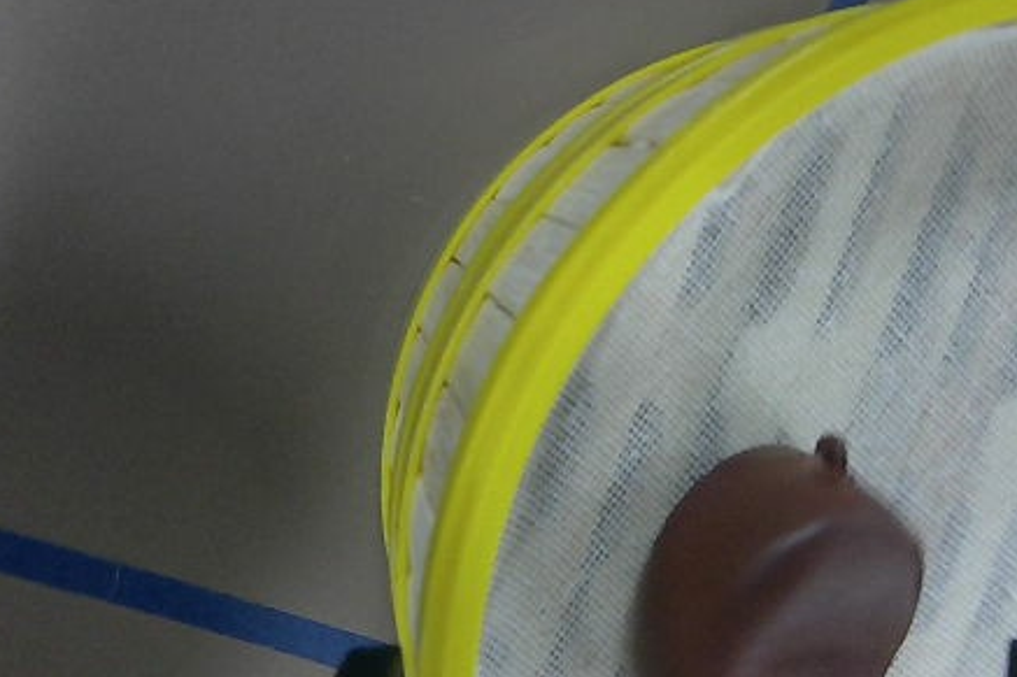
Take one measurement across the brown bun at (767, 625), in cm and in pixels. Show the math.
True span ≈ 4.3 cm
Edge pixels: (639, 599), (896, 653)
Apparent span = √((896 - 639)² + (653 - 599)²) = 263 px
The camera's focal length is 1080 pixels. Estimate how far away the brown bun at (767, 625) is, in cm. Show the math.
Depth = focal length × true span / apparent span = 1080 × 4.3 / 263 = 17.7 cm
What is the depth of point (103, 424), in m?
0.252
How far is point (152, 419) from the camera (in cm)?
25.5
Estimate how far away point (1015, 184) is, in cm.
20.5
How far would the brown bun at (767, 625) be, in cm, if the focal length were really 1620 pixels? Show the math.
Depth = focal length × true span / apparent span = 1620 × 4.3 / 263 = 26.5 cm
